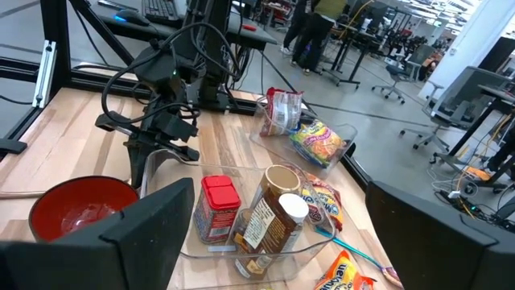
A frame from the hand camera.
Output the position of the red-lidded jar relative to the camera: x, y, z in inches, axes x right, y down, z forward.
(-2.1, 3.2, 14.3)
